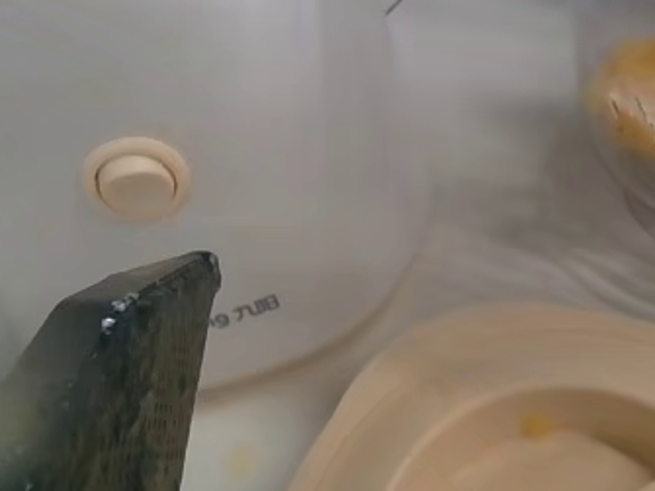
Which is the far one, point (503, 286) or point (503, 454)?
Point (503, 286), it's more distant.
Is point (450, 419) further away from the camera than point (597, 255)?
no
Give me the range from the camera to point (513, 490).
Point (513, 490) sits about 16.7 centimetres away.
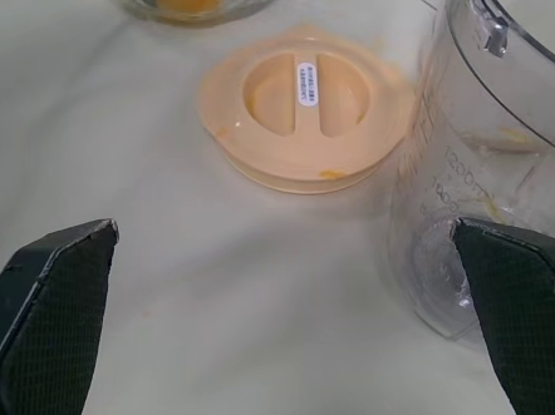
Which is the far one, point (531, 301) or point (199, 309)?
Point (199, 309), it's more distant.
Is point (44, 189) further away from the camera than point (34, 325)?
yes
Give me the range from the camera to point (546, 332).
Point (546, 332) sits about 7.3 centimetres away.
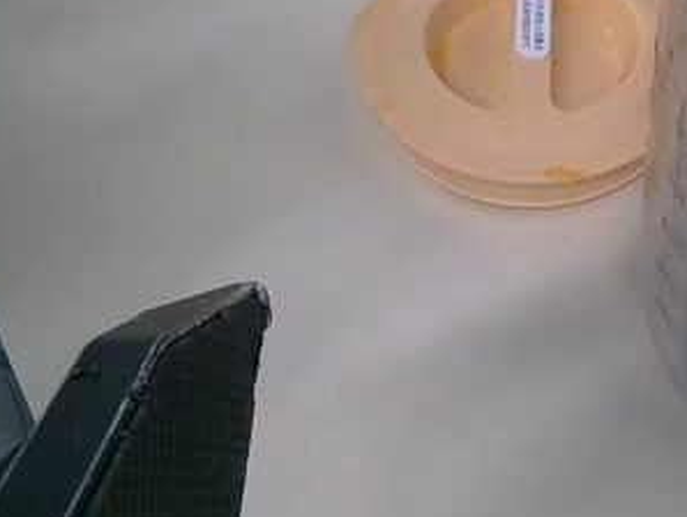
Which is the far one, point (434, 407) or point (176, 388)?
Point (434, 407), it's more distant.
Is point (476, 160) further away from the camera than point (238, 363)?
yes
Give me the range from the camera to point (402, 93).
Point (402, 93) sits about 33.3 centimetres away.
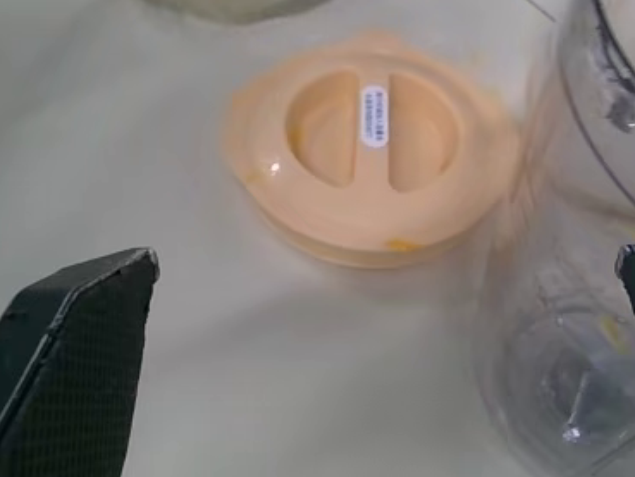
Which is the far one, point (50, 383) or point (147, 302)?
Point (147, 302), it's more distant.
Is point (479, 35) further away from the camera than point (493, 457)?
yes
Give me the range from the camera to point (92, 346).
Point (92, 346) sits about 7.6 centimetres away.
